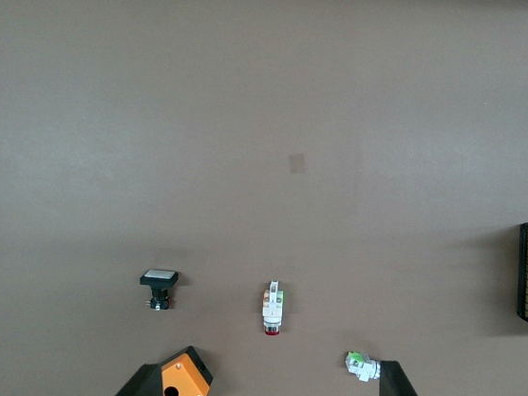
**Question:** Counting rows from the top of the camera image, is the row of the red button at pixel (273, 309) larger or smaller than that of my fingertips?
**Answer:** The row number is smaller for the red button at pixel (273, 309).

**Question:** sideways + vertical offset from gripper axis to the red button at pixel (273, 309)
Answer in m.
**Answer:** It's 0.026 m to the left and 0.091 m down.

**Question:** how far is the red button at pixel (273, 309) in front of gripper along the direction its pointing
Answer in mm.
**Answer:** About 395 mm.

